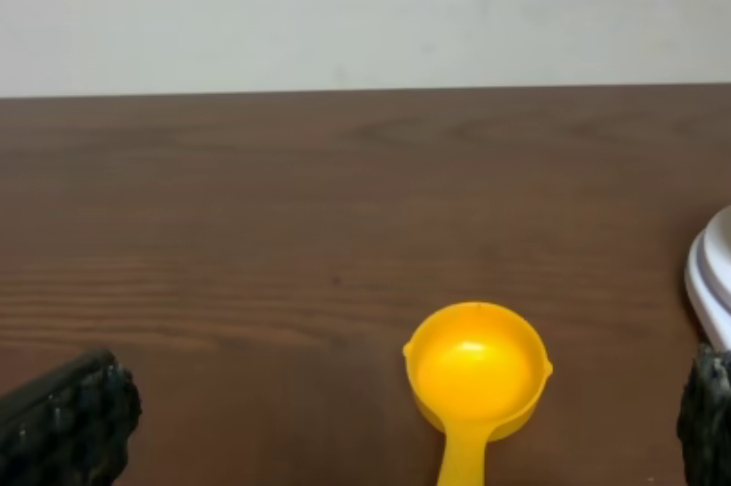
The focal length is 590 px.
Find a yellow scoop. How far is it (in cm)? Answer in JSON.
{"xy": [478, 366], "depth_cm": 29.0}
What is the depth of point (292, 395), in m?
0.293
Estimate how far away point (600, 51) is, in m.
0.599
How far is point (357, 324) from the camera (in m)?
0.333
